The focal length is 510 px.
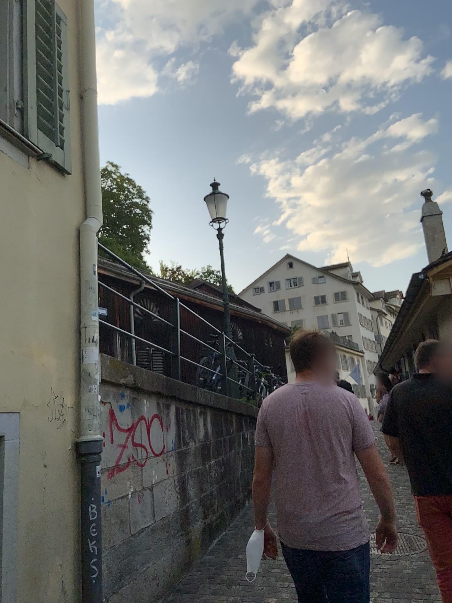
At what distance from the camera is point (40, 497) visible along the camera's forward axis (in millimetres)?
2588

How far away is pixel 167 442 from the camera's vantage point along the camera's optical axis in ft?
14.7

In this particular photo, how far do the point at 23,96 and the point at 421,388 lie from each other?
2835 mm

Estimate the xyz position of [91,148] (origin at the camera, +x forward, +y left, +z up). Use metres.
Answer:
(3.62, 0.97, 1.08)

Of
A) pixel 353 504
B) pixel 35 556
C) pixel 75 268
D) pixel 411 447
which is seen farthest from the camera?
pixel 75 268

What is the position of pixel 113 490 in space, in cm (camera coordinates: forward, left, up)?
(337, 76, -126)

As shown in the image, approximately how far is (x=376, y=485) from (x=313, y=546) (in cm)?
37

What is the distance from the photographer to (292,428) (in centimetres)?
224

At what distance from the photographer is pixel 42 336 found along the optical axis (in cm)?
277

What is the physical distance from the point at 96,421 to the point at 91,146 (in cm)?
193

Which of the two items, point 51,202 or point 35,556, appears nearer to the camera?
point 35,556

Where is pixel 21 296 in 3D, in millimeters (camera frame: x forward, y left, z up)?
(2643, 1075, 16)

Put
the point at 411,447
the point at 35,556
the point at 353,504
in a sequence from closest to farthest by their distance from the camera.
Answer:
the point at 353,504
the point at 35,556
the point at 411,447

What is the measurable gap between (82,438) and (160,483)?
1429 mm

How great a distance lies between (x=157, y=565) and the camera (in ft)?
12.9

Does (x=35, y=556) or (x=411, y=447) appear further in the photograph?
(x=411, y=447)

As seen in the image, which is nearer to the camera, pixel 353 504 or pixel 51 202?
pixel 353 504

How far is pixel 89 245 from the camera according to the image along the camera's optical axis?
128 inches

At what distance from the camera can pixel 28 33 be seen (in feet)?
9.79

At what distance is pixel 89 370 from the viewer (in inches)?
122

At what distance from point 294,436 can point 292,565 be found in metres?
0.56

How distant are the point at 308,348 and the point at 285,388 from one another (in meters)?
0.22

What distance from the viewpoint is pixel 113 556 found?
10.6 feet
